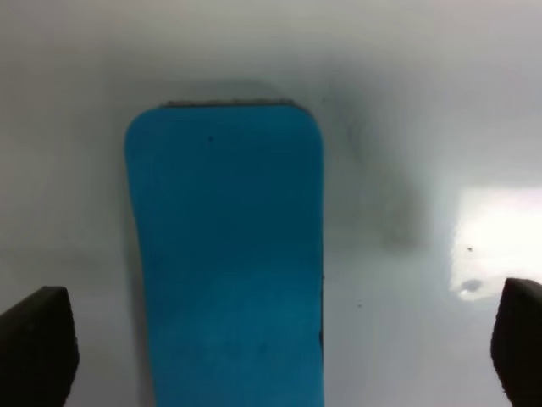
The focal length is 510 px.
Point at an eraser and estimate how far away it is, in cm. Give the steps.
Pixel: (229, 255)
Endpoints: (141, 255), (322, 255)
Size in the image = 322 - 141 = 181 px
Real size ~ 5.0 cm
Depth = focal length * real size / size in the image = 510 * 5.0 / 181 = 14.1 cm
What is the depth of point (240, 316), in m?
0.145
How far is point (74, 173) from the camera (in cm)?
15.5
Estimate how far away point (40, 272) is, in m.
0.165
